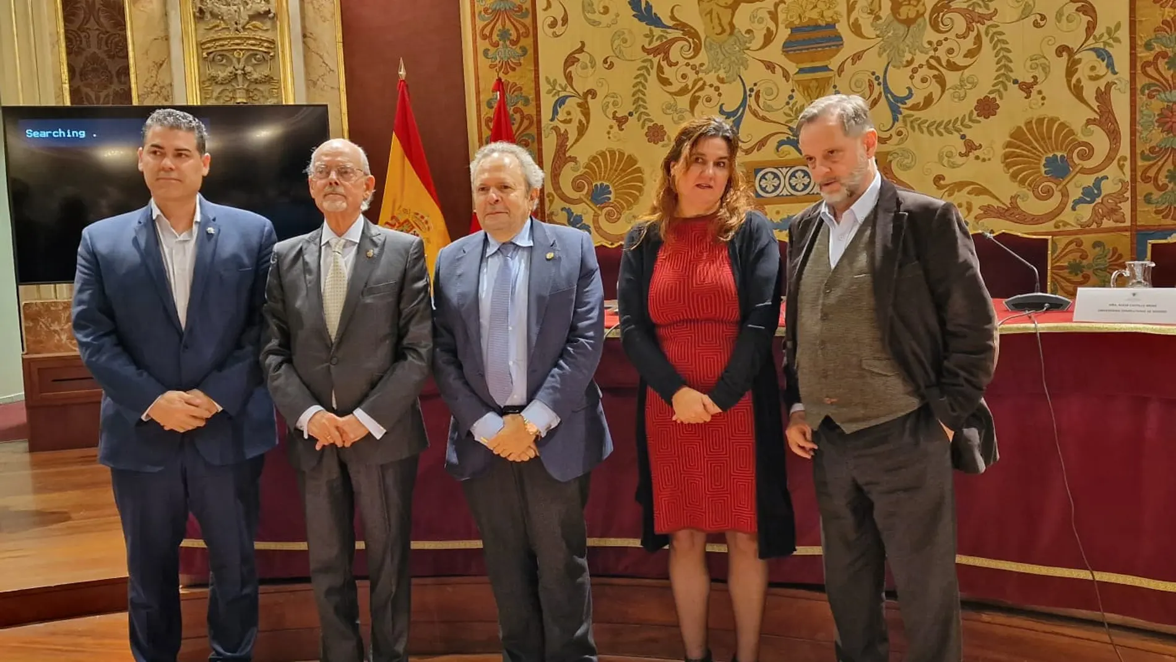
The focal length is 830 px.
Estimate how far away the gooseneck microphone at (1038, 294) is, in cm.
241.2
